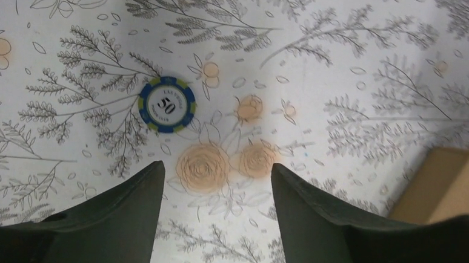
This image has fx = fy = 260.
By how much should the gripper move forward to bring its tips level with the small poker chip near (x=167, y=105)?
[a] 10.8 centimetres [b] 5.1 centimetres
b
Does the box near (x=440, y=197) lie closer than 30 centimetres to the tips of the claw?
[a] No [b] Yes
b
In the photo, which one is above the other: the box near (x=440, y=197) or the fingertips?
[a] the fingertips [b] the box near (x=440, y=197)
a
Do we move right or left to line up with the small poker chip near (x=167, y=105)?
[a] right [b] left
b
